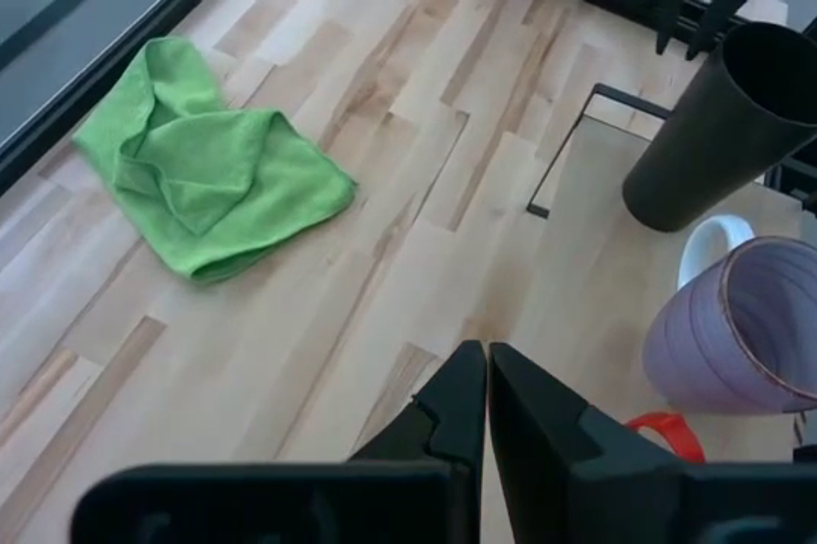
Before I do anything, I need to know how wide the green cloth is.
About 0.163 metres.
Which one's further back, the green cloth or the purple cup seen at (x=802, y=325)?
The green cloth.
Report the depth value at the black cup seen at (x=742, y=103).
About 0.252 metres.
